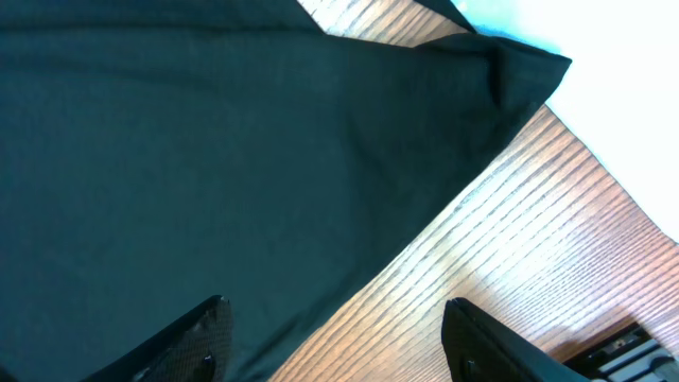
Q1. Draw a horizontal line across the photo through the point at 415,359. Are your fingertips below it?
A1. no

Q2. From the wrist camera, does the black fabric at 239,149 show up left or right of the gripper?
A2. left

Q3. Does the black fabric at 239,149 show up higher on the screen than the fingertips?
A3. yes

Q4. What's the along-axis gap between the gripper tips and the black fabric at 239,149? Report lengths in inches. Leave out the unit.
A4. 7.4

